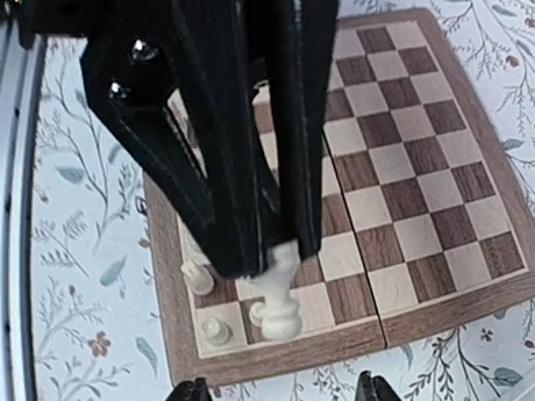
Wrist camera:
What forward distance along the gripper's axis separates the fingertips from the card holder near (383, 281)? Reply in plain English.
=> I can't tell, because I don't see any card holder.
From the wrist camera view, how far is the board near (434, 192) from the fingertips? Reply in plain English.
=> Right now, the board near (434, 192) is 269mm from the gripper tips.
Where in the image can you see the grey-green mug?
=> There isn't a grey-green mug in this view.
